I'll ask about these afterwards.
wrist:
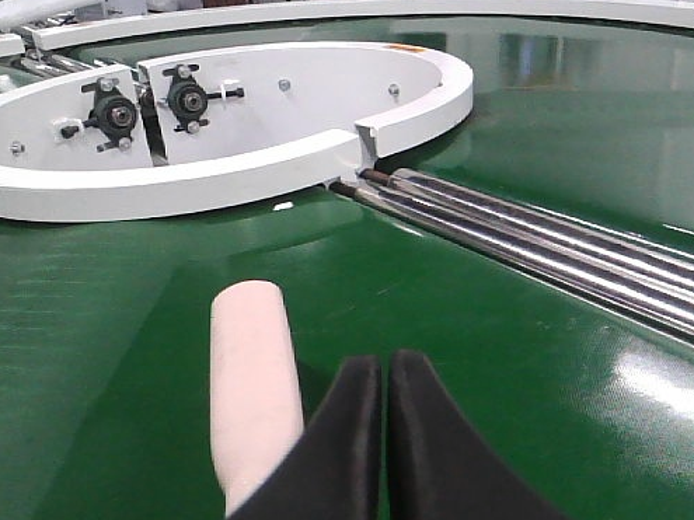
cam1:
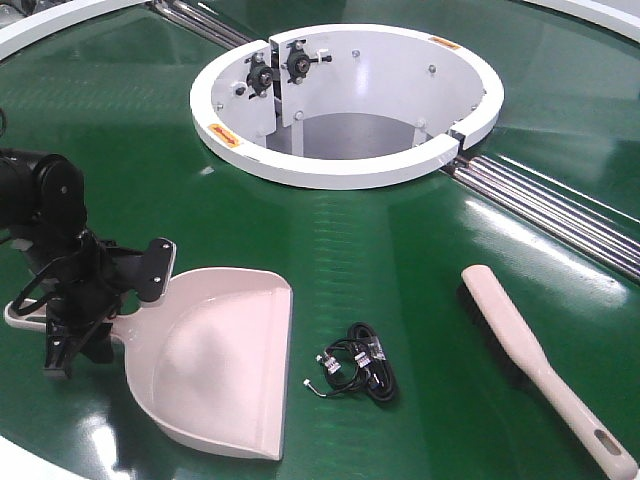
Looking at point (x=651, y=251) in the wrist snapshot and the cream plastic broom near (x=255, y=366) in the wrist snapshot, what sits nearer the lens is the cream plastic broom near (x=255, y=366) in the wrist snapshot.
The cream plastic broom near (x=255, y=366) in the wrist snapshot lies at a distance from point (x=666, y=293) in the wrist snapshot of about 27.5 centimetres.
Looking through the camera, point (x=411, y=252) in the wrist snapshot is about 51.5 centimetres away.
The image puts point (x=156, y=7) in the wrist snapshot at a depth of 206.0 centimetres.
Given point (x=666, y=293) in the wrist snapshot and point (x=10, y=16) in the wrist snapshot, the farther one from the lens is point (x=10, y=16) in the wrist snapshot.
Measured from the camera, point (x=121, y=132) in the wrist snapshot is 103.5 centimetres away.
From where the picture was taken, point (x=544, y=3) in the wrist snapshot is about 137.7 centimetres away.
